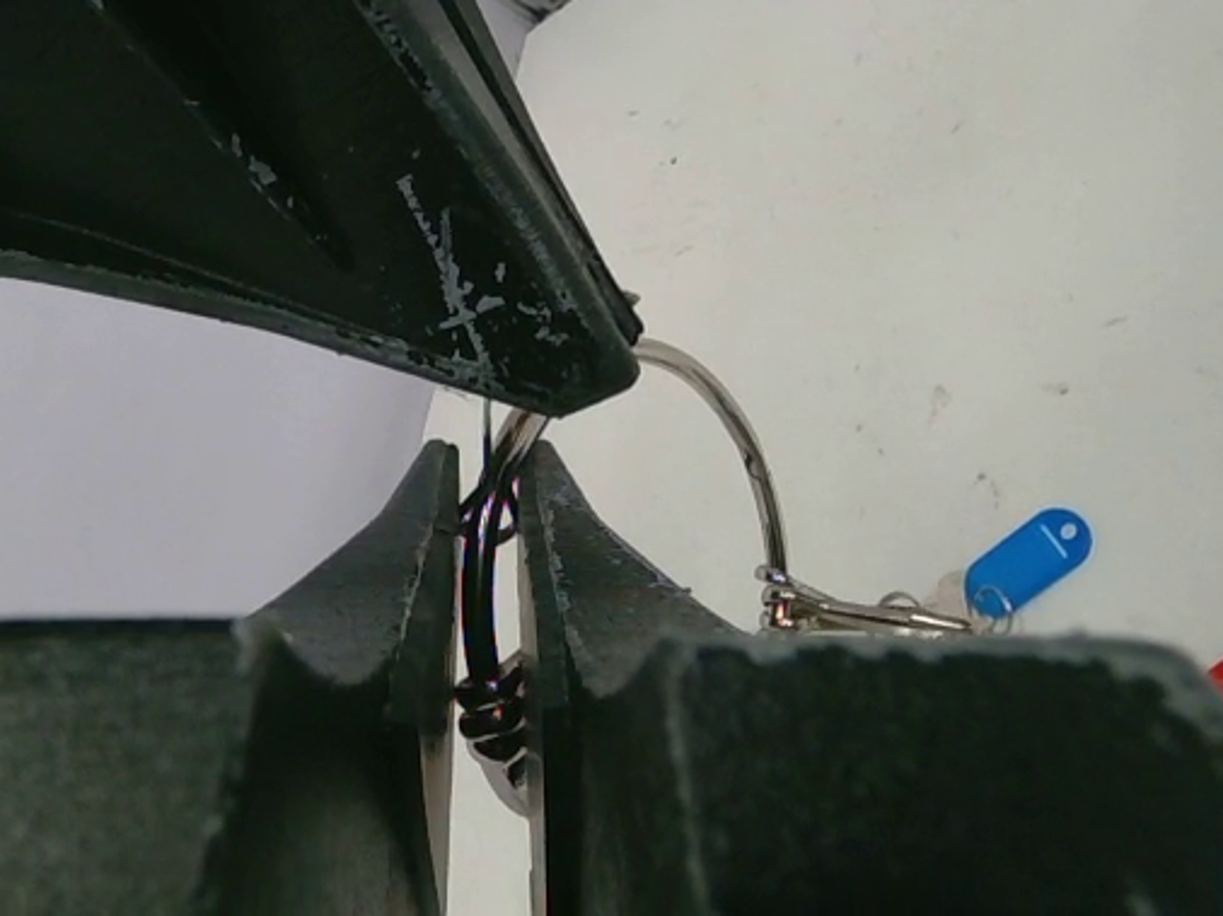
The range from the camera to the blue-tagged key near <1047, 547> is 32.6 centimeters.
